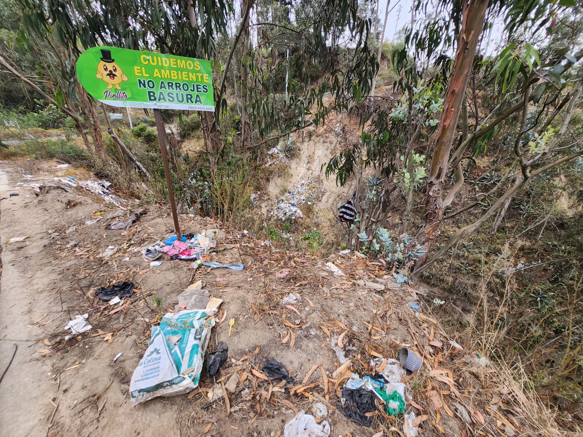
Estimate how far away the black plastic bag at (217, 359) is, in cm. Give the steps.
Edge pixels: (227, 344), (207, 373)
Physical span ≈ 21.3 cm
Span in pixels = √((227 − 207)² + (373 − 344)²) = 35 px
Focal length ≈ 220 px
Distance from the camera = focal length × physical span / span in pixels = 220 × 21.3 / 35 = 133.9 cm
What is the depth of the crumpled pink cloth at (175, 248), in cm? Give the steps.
Edge pixels: (165, 253), (186, 243)
Physical span ≈ 26.1 cm
Span in pixels = √((186 − 165)² + (253 − 243)²) = 23 px
Distance from the camera = focal length × physical span / span in pixels = 220 × 26.1 / 23 = 249.7 cm
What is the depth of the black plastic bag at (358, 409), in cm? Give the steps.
Edge pixels: (364, 389), (364, 426)
Physical span ≈ 19.8 cm
Span in pixels = 426 − 389 = 37 px
Distance from the camera = focal length × physical span / span in pixels = 220 × 19.8 / 37 = 117.7 cm
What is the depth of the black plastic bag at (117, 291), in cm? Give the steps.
Edge pixels: (98, 295), (133, 287)
Physical span ≈ 31.5 cm
Span in pixels = √((133 − 98)² + (295 − 287)²) = 36 px
Distance from the camera = focal length × physical span / span in pixels = 220 × 31.5 / 36 = 192.5 cm
